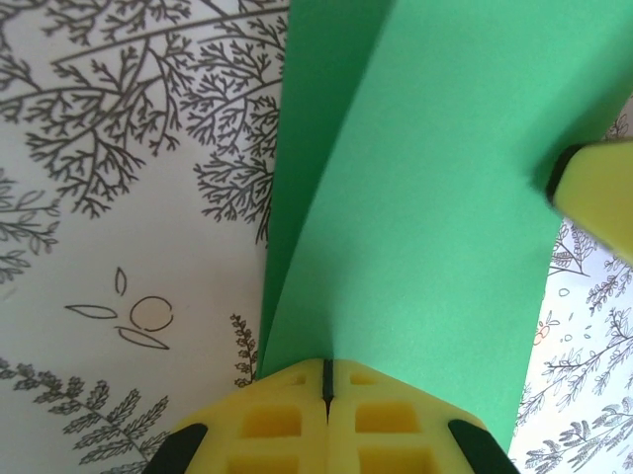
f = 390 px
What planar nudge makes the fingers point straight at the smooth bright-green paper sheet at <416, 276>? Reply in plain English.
To point right at the smooth bright-green paper sheet at <416, 276>, I need to shift 2.1 cm right and 2.3 cm up.
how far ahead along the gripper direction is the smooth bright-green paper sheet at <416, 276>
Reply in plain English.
Depth-wise, along the approach, the smooth bright-green paper sheet at <416, 276> lies in front of the fingers by 1.0 cm.
